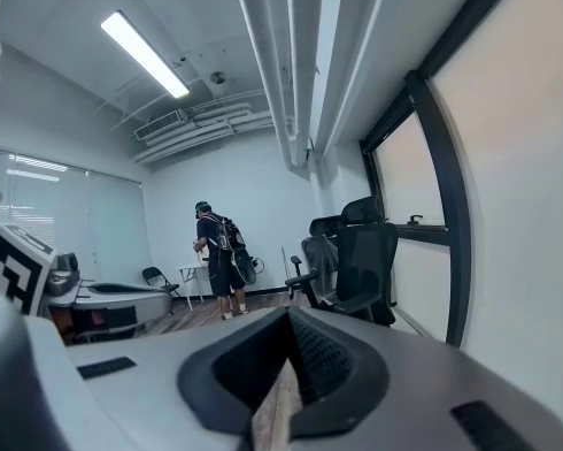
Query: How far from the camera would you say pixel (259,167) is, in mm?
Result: 2820 mm.
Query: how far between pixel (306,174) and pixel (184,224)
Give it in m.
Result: 2.340 m.
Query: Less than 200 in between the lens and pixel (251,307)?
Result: Yes.
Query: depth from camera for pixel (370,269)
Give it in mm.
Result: 967 mm.
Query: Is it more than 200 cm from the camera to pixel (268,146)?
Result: Yes.
